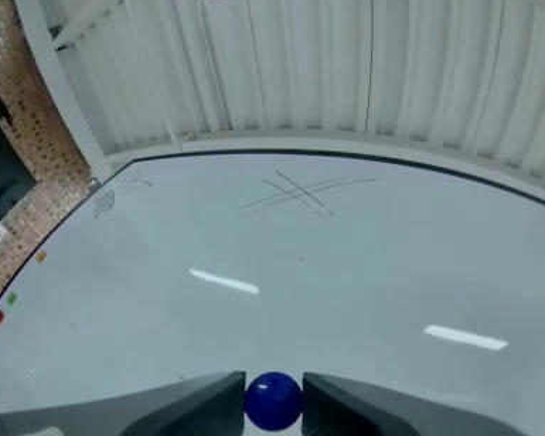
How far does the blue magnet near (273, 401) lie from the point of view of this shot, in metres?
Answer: 0.076m.
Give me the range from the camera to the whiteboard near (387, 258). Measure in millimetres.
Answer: 212mm.
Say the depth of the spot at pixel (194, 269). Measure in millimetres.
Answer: 238mm.
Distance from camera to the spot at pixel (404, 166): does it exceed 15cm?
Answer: Yes.
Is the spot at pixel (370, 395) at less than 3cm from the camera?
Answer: No.
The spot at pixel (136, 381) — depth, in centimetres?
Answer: 13.8cm.
